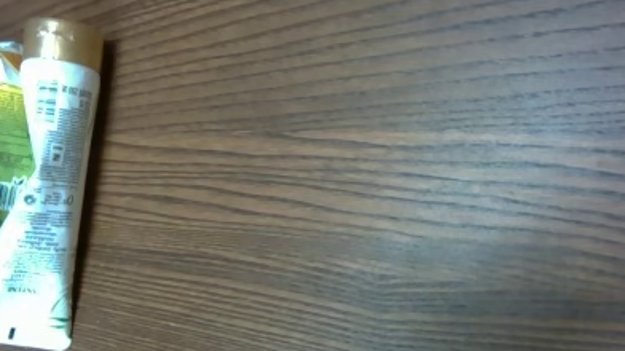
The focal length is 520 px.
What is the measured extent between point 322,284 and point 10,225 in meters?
0.189

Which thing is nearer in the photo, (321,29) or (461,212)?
(461,212)

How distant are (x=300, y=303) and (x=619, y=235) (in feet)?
0.502

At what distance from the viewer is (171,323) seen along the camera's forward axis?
308 millimetres

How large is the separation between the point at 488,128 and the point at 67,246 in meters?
0.256

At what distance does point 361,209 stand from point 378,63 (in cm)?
7.7

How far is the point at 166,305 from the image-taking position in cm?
30.9

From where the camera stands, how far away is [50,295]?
1.032 feet

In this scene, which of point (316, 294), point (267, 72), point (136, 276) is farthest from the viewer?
point (136, 276)

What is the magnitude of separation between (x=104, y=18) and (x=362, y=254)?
234mm

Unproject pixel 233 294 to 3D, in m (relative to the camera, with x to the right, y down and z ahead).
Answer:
(-0.046, 0.069, 0.294)

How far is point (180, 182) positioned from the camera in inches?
12.33

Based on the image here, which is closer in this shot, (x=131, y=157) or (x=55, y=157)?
(x=55, y=157)

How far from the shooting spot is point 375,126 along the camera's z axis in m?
0.275

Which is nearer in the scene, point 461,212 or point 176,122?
point 461,212

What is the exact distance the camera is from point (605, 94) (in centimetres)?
24.1

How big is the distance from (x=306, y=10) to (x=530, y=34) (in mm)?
114

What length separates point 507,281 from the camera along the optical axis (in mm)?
247

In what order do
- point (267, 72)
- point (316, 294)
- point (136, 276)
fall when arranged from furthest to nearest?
point (136, 276) → point (267, 72) → point (316, 294)

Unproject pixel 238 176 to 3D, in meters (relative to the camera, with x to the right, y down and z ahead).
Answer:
(-0.044, 0.001, 0.300)

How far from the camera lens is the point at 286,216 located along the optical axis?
0.287 m

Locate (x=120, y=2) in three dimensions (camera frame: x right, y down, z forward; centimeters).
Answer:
(-12.8, -11.5, 34.1)

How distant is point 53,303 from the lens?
0.318m
